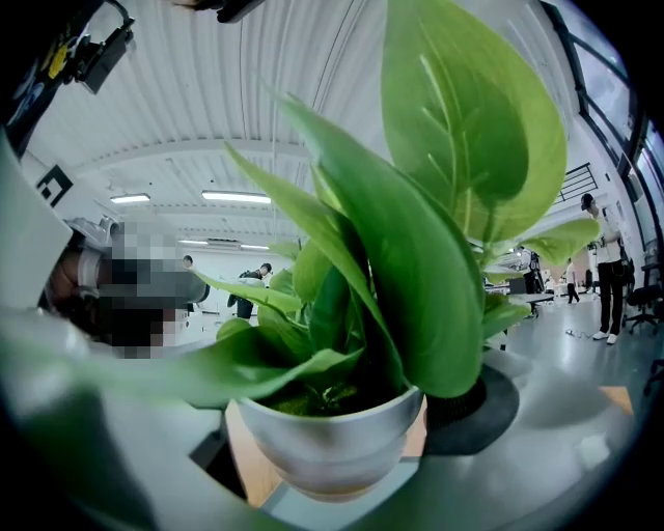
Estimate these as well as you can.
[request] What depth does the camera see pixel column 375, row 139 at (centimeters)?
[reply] 136.3 centimeters.
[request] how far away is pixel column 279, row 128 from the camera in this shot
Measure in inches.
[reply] 55.2 inches.
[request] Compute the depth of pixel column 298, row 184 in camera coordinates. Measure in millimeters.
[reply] 2477 millimeters.
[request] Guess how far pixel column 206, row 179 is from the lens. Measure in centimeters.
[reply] 205.2 centimeters.
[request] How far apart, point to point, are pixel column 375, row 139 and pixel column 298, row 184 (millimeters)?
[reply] 1515 millimeters.
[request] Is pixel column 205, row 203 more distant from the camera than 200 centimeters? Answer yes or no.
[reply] Yes.
